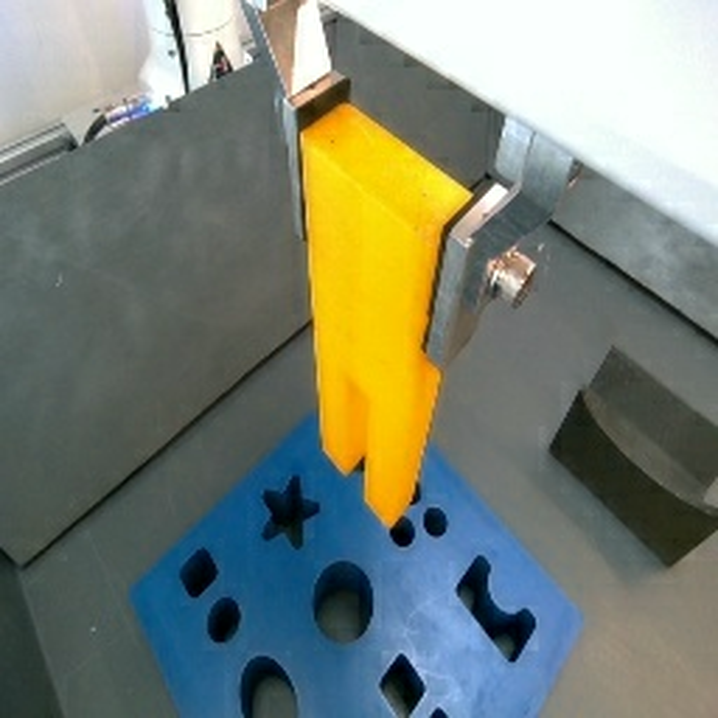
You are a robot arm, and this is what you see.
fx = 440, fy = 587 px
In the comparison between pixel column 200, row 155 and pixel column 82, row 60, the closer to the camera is pixel column 200, row 155.
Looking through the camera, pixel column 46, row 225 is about 35.7 cm away.
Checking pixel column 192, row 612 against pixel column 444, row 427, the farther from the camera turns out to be pixel column 444, row 427.
